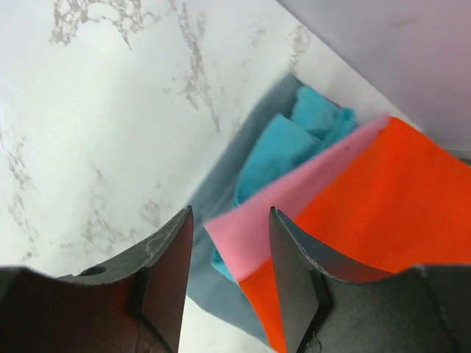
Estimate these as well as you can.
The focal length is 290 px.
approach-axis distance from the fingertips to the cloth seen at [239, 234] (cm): 2
